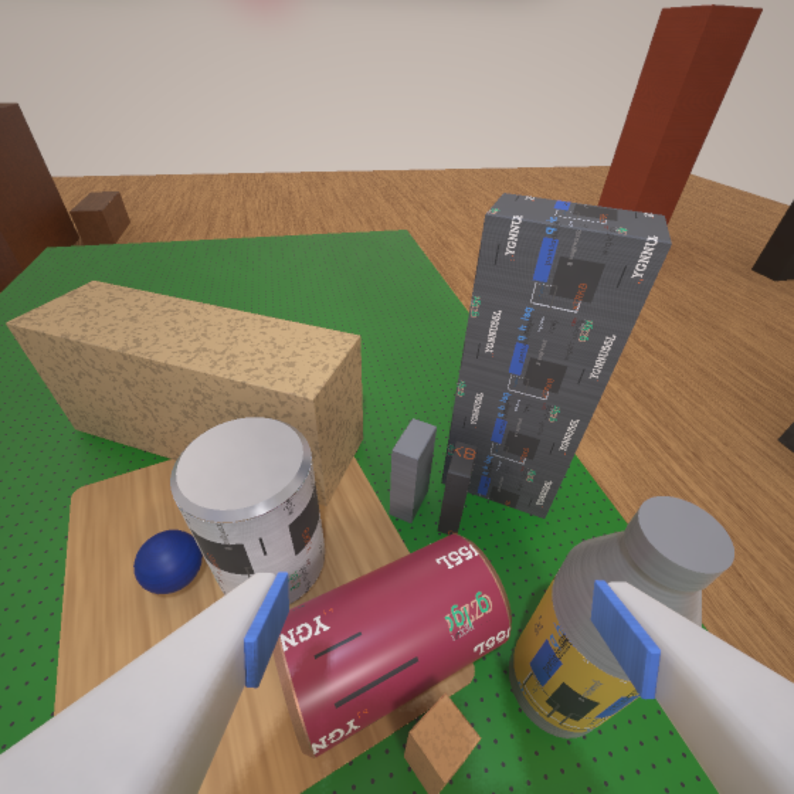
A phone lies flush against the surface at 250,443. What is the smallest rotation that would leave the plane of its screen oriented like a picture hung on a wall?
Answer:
~90°
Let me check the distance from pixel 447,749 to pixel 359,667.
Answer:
~4.9 centimetres
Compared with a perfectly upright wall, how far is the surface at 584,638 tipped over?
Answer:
~1°
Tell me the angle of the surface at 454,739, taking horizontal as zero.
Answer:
~0°
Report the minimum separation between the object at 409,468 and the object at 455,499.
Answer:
~1.7 centimetres
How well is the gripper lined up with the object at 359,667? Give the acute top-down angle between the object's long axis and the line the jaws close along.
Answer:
~28°
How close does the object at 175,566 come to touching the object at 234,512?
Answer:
~0.7 centimetres
